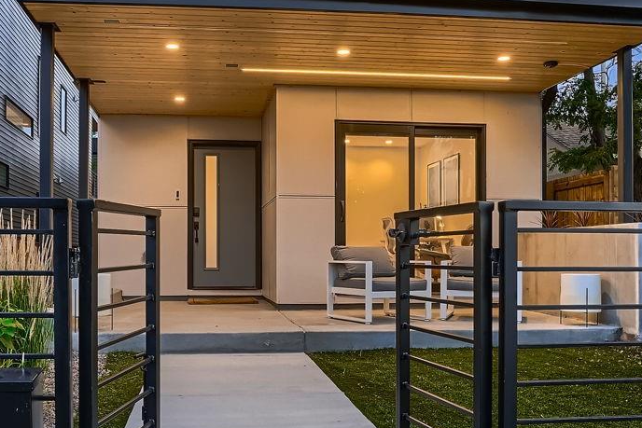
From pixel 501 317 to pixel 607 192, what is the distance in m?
10.5

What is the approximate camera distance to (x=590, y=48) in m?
6.62

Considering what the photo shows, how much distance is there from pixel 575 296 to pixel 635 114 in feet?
21.7

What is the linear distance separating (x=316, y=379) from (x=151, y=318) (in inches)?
88.0

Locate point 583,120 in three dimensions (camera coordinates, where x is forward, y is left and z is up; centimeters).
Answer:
(1240, -479, 167)

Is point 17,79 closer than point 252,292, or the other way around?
point 252,292

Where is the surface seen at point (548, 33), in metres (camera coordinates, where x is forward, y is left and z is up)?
(6.20, -2.05, 1.63)

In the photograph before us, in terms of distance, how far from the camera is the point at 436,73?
24.2ft

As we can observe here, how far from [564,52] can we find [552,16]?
0.93 m

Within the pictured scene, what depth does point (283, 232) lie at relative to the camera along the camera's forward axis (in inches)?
292

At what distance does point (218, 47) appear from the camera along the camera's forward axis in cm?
636

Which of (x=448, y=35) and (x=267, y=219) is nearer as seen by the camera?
(x=448, y=35)

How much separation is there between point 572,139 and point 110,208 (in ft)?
45.9

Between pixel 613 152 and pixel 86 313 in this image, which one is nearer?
pixel 86 313

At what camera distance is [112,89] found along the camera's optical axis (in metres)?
7.67

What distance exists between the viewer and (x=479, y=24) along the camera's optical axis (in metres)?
5.96

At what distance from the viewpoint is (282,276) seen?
737 centimetres

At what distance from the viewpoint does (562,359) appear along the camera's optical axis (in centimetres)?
514

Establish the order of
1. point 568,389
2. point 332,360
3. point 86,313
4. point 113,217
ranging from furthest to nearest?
point 113,217 > point 332,360 > point 568,389 > point 86,313

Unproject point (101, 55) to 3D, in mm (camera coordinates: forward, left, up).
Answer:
(6553, 2211, 1574)

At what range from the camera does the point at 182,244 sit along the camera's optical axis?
8763mm

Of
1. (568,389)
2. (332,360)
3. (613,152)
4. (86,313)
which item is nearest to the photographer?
(86,313)

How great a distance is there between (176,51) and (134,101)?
200 cm
